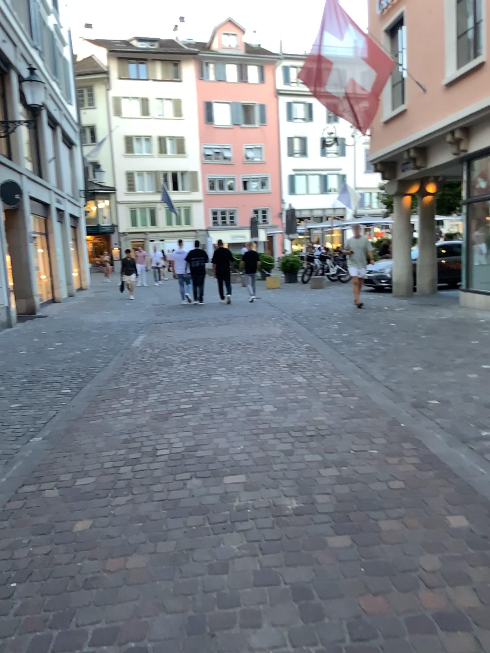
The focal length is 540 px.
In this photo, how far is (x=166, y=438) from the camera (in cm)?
383

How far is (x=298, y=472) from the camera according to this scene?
10.3 ft

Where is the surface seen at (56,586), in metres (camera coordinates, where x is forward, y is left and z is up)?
(2.16, 0.75, -1.07)

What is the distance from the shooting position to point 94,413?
4590 mm

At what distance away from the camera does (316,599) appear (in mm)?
1980

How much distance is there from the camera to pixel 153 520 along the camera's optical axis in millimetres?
2662

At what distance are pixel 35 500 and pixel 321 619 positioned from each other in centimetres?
184

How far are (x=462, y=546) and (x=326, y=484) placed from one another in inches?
32.0

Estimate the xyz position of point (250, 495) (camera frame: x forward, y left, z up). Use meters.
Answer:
(2.88, -0.03, -0.93)

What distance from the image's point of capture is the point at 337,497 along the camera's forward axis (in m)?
2.79

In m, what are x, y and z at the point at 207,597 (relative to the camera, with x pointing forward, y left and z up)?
(2.04, 0.14, -1.05)

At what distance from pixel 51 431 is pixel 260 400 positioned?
5.58 feet

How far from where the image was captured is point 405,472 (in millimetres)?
3061

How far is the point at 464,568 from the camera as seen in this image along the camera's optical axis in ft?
6.98

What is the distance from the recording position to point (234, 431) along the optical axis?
12.8 feet

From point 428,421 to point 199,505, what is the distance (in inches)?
75.6
